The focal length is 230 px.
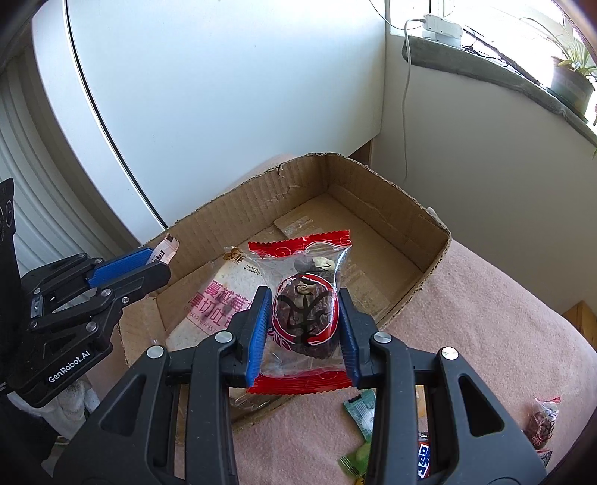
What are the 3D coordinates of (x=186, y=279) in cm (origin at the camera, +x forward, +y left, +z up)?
(22.0, 12.0, -4.7)

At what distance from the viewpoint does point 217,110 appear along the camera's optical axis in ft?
0.81

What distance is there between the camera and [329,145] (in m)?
0.47

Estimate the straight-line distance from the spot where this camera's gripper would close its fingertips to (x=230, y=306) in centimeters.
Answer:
5.9

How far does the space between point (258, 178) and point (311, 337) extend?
0.17 m

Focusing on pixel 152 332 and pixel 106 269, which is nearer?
pixel 106 269

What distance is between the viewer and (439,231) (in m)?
0.16

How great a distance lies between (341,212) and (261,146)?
0.17 m

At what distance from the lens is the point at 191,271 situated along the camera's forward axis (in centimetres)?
22.4

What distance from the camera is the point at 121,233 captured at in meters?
0.33

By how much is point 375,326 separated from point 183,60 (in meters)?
0.29

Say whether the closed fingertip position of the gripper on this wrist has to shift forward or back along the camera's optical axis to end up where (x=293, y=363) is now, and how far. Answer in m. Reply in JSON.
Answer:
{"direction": "back", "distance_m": 0.032}

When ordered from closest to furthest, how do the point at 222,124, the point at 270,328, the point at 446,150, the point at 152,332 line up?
the point at 270,328
the point at 152,332
the point at 222,124
the point at 446,150

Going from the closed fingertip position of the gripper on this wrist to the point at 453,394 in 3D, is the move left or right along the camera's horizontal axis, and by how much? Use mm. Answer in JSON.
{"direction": "right", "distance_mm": 45}

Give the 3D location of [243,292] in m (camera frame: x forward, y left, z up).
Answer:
(0.162, 0.041, -0.042)

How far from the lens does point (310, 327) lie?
9.2 cm

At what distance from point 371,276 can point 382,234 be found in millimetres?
50

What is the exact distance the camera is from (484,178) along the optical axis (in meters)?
0.44

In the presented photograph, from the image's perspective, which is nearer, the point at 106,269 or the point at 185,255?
the point at 106,269

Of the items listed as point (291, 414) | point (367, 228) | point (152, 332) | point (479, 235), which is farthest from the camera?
point (479, 235)

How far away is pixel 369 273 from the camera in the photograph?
20.9 centimetres

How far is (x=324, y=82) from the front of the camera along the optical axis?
0.35m

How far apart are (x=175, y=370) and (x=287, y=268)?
0.07m

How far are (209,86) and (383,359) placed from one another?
0.989 ft

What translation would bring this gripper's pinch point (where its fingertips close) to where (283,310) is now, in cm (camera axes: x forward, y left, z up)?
(-3.2, 0.8, 0.4)

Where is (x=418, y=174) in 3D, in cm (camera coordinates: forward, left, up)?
(59.4, -34.8, 18.0)

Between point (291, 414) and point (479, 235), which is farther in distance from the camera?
point (479, 235)
